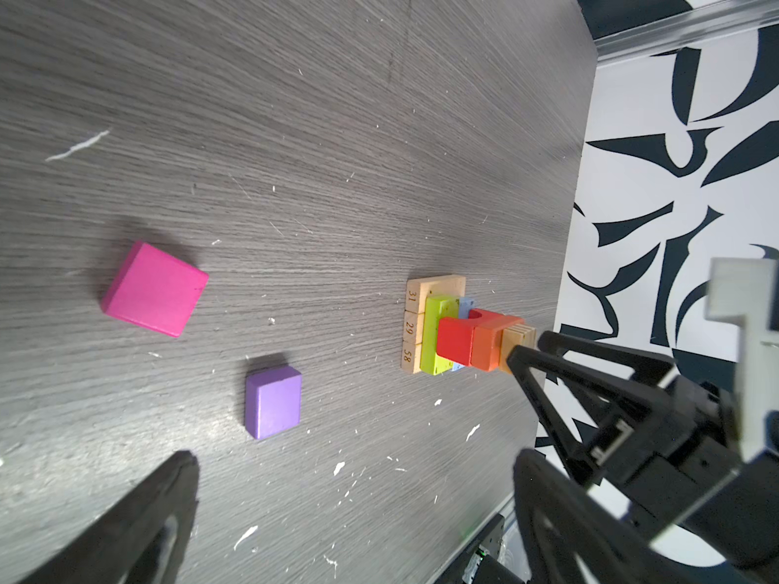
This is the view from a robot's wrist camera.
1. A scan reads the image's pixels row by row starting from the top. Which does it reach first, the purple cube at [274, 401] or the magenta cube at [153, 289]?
the magenta cube
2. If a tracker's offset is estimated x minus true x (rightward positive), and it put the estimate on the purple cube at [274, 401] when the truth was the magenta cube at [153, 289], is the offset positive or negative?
positive
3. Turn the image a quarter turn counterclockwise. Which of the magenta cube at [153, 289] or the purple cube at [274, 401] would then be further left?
the magenta cube
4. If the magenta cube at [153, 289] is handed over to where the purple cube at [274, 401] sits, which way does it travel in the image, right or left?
right
